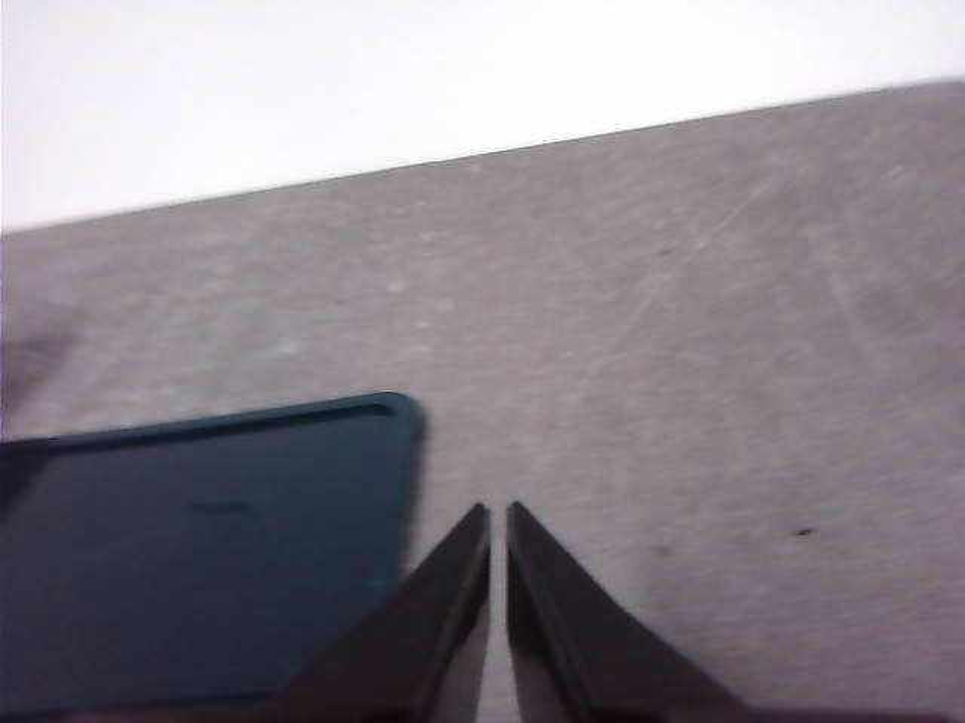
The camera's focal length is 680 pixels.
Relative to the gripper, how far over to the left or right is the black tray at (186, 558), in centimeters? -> About 13.3 cm left.
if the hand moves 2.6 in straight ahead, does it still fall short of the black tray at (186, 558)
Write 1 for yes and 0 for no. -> 1
